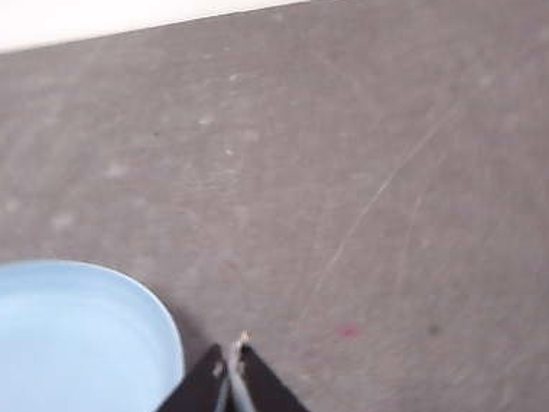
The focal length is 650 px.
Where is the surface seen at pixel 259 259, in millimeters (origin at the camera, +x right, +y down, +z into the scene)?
(-8, 29, 352)

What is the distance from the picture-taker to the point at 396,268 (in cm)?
32.8

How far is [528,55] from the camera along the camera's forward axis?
0.51 metres

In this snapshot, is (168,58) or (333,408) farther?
(168,58)

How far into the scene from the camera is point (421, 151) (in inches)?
16.41

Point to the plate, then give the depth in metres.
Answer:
(2, 382), 0.300 metres

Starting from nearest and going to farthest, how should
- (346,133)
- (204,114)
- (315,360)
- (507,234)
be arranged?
(315,360) → (507,234) → (346,133) → (204,114)

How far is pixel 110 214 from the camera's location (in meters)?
0.42

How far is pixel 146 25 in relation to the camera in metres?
0.75

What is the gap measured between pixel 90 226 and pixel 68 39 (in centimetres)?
42.5

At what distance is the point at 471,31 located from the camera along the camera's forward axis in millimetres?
567

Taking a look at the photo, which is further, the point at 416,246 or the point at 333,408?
the point at 416,246

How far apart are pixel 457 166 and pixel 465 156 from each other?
1.2cm

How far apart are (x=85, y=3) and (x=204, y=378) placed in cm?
70.8

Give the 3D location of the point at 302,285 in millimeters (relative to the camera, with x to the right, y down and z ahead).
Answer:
(14, 40, 329)

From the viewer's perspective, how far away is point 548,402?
0.824ft

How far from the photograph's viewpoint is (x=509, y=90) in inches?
18.29

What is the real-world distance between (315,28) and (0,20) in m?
0.37
